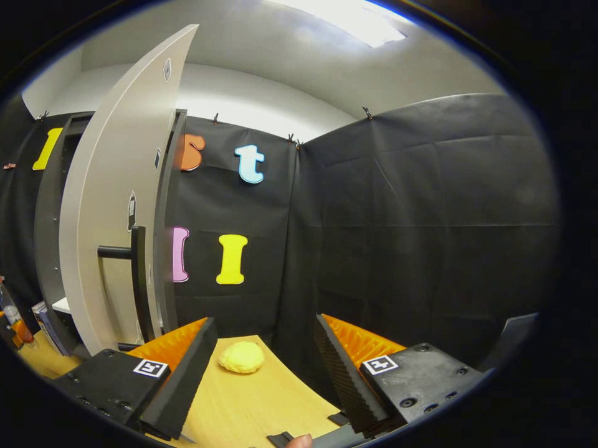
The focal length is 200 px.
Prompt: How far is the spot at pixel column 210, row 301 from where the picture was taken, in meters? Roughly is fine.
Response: 0.91 meters

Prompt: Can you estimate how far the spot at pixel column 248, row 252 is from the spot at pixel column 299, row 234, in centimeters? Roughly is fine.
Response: 30 centimeters

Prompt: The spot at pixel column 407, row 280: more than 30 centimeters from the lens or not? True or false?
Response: true

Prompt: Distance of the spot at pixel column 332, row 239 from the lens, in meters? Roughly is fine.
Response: 0.91 meters

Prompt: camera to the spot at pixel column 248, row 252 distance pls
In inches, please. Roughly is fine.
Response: 41 inches

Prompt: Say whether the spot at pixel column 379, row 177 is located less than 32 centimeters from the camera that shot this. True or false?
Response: false

